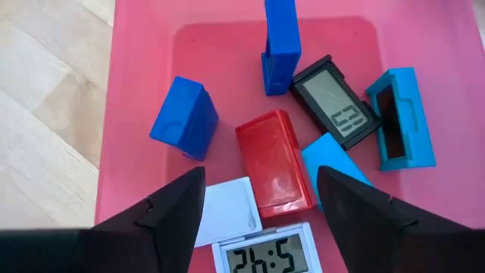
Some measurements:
**Suppose the blue block located at (187, 118) is centered in the frame; which way should the camera turn to center the display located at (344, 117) instead, left or right?**
right

**If the display gets towed away from the middle of the image, which side goes first, left or right?**
right

**If the image were flipped top-to-bottom, would the blue block located at (187, 118) lie to the left or right of the red block located at (267, 137)?**
left

